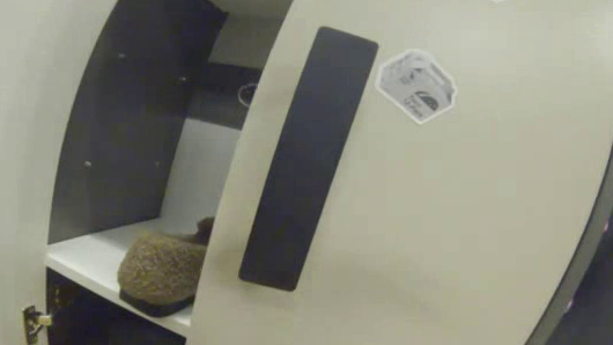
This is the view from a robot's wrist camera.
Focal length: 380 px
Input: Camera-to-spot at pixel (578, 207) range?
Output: 20.5 centimeters
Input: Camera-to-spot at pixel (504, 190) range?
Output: 20.7 centimeters
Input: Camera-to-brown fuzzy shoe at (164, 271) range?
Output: 29.2 centimeters
